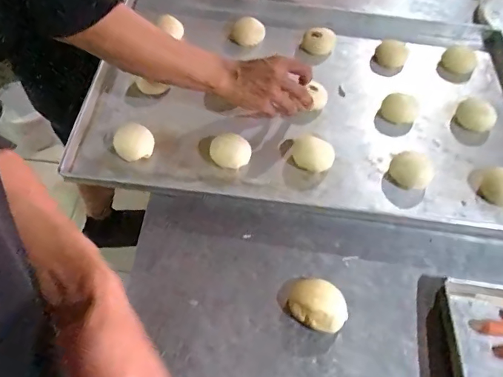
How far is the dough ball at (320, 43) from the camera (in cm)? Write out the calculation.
Endpoints: (300, 41), (336, 41)
Real size ≈ 6.4 cm
Apparent size = 336 - 300 = 36 px
Focal length ≈ 430 px
Distance from the camera = focal length · real size / apparent size = 430 · 6.4 / 36 = 76.4 cm
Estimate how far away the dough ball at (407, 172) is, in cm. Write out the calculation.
Endpoints: (387, 172), (434, 172)
Real size ≈ 6.9 cm
Apparent size = 434 - 387 = 47 px
Distance from the camera = focal length · real size / apparent size = 430 · 6.9 / 47 = 63.1 cm
